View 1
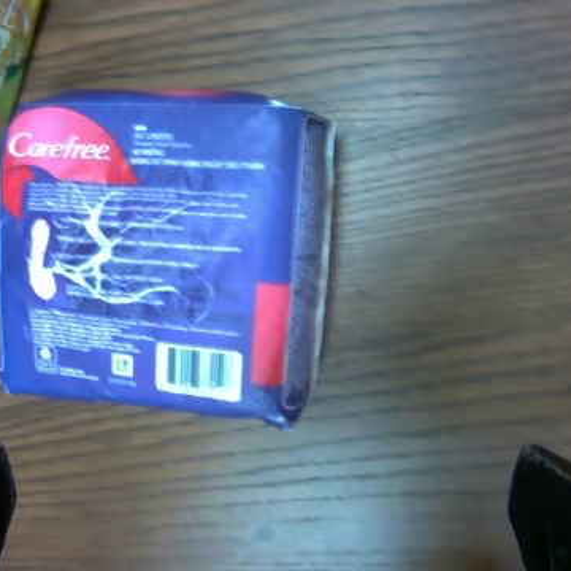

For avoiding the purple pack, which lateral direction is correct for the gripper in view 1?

right

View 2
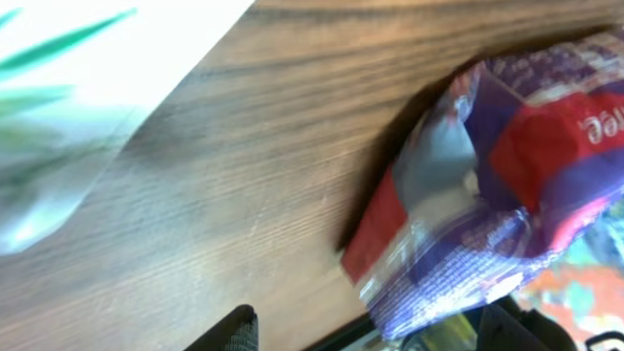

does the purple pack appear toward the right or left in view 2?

right

